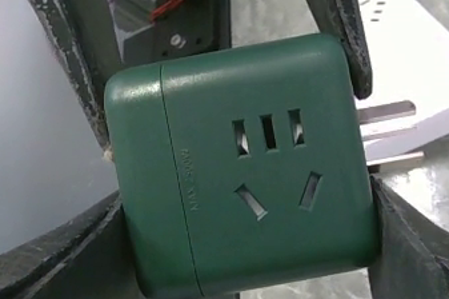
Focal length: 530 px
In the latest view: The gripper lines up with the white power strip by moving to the right.
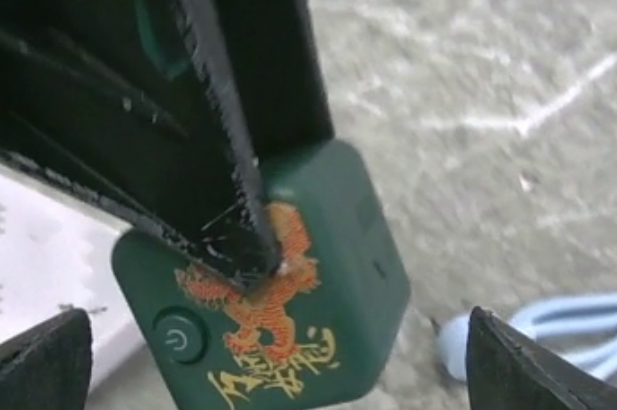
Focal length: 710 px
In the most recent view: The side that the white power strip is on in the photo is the left.
